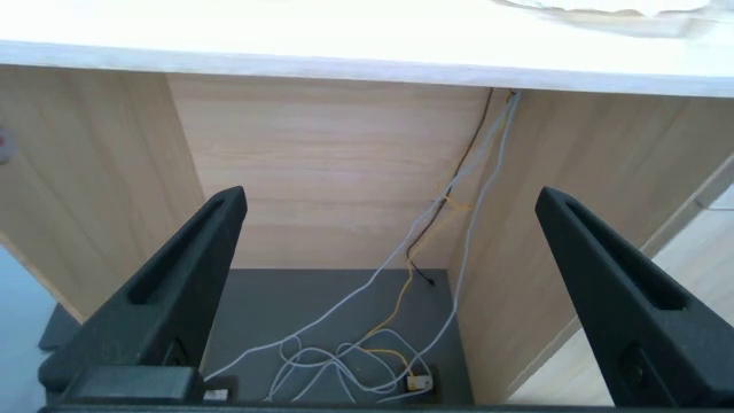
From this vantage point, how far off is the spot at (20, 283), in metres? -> 1.054 m
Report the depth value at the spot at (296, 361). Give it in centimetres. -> 107.4 cm
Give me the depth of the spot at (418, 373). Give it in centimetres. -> 107.6 cm
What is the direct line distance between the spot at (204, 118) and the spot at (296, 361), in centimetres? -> 68.4 cm
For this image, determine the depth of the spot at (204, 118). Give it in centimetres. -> 83.4 cm
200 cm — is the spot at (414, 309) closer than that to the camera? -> yep
